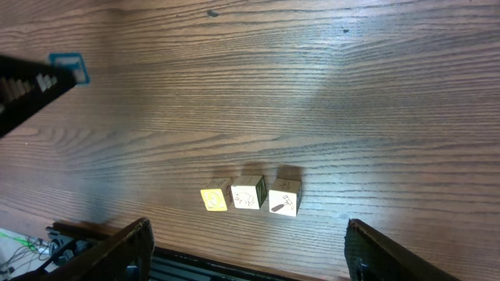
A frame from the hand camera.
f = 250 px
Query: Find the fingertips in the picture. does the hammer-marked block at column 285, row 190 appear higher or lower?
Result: In the picture, the hammer-marked block at column 285, row 190 appears higher than the fingertips.
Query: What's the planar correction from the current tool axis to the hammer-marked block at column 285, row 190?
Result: To center the hammer-marked block at column 285, row 190 on the tool axis, the gripper moves 4.0cm to the right and 9.2cm down.
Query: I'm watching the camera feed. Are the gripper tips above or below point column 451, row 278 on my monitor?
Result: The gripper tips appear above point column 451, row 278 in the frame.
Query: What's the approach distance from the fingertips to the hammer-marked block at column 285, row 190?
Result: Counting only the direction the gripper points, the hammer-marked block at column 285, row 190 is ahead of the jaw tips by 15.4cm.
